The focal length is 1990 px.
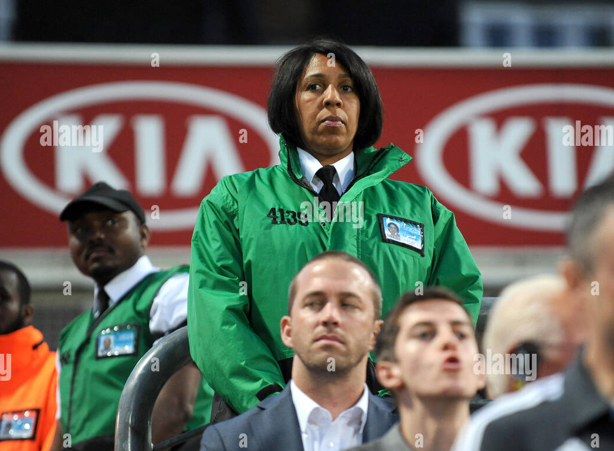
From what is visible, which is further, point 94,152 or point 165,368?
point 94,152

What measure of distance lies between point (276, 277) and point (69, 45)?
11184mm

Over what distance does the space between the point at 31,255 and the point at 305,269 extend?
10.7 m

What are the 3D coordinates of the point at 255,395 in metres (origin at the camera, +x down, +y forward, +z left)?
(0.40, 4.74, 0.12)

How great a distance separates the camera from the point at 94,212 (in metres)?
7.66

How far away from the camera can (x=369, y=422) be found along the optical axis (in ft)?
13.9

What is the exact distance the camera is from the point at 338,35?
21529mm

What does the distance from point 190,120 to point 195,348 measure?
10.2 meters

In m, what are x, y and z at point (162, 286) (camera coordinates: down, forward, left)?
(0.22, 7.01, 0.51)

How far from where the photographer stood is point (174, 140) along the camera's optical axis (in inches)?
593

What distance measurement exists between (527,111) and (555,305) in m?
12.0

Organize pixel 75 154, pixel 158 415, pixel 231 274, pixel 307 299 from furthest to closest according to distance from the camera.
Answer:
pixel 75 154
pixel 158 415
pixel 231 274
pixel 307 299

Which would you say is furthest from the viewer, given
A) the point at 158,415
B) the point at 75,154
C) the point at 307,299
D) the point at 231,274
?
the point at 75,154

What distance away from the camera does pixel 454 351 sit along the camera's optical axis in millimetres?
3757

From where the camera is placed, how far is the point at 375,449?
4.04 metres

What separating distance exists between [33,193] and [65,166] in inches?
13.3

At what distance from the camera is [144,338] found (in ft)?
22.8

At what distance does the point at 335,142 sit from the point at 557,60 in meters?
10.7

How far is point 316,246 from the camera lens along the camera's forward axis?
16.1 feet

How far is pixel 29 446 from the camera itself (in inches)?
270

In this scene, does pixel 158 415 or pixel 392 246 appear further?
pixel 158 415

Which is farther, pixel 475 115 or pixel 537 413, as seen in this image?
pixel 475 115

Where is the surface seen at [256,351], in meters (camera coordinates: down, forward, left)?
(0.31, 4.84, 0.12)
